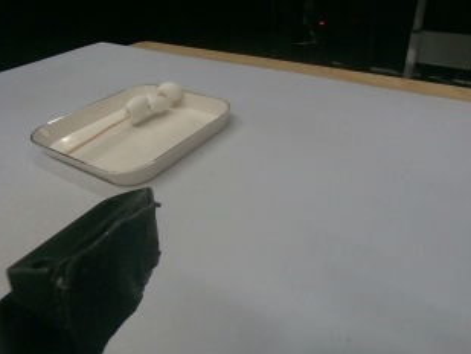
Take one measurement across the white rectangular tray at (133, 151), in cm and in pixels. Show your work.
True size: about 15.6 cm
Opposite edges: (69, 163), (219, 99)
Apparent size = sqrt((219 - 69)^2 + (163 - 99)^2) = 163 px
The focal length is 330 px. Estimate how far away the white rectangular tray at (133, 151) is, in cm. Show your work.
Distance = focal length * true size / apparent size = 330 * 15.6 / 163 = 31.6 cm
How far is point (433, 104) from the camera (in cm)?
37.2
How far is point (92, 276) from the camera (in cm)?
6.0
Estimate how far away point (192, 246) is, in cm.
21.9
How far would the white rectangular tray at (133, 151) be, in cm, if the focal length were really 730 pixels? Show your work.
Distance = focal length * true size / apparent size = 730 * 15.6 / 163 = 69.9 cm
